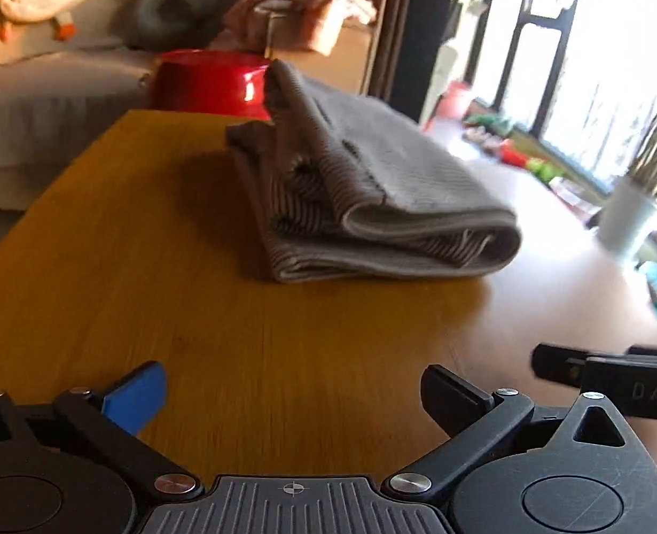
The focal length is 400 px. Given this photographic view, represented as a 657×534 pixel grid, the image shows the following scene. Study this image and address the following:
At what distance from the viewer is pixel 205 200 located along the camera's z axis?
0.273 meters

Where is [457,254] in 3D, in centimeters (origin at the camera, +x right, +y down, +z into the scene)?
(8.2, -0.8, 24.6)

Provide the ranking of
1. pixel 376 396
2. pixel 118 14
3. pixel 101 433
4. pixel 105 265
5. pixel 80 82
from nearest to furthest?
pixel 101 433 < pixel 376 396 < pixel 105 265 < pixel 80 82 < pixel 118 14

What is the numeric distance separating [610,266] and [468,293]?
0.236 metres

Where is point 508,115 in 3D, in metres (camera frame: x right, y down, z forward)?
(1.626, -1.338, 3.138)

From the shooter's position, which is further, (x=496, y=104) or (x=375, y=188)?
(x=496, y=104)

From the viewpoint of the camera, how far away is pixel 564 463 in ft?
0.200

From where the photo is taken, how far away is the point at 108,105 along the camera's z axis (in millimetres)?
800

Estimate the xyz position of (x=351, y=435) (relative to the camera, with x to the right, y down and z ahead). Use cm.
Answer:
(1.0, 6.7, 15.1)

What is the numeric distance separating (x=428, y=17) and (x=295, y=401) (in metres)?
1.456

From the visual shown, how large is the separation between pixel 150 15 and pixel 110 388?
4.721 feet

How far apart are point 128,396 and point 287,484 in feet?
0.227

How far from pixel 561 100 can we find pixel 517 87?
24.02 inches

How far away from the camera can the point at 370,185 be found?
0.204 m

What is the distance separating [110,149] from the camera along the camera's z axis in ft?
1.033

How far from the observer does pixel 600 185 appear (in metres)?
2.099

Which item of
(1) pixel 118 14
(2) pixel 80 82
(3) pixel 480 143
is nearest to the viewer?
(2) pixel 80 82

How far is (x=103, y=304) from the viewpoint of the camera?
0.174 meters

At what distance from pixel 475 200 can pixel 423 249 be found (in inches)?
1.93

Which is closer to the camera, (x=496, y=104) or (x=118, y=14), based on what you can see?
(x=118, y=14)

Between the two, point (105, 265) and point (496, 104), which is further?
point (496, 104)

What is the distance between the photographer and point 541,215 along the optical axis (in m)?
0.401

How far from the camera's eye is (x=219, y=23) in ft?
3.851
